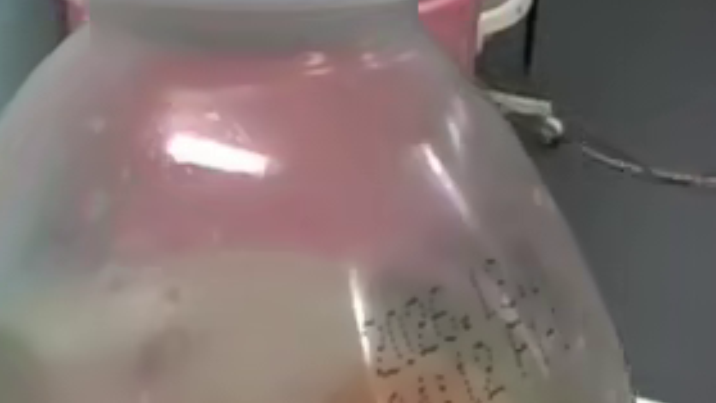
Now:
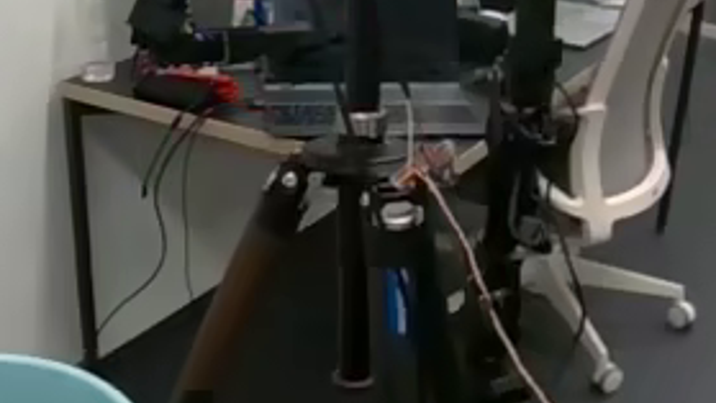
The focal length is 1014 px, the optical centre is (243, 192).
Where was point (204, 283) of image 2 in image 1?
hidden
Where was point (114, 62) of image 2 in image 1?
out of view
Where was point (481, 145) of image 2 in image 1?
out of view
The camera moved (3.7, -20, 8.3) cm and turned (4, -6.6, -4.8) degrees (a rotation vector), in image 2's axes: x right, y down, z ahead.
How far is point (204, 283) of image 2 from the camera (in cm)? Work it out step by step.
In image 1: hidden, so can't triangulate
Depth ≈ 248.3 cm
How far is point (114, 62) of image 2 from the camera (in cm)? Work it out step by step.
In image 1: out of view, so can't triangulate
Depth ≈ 202.6 cm
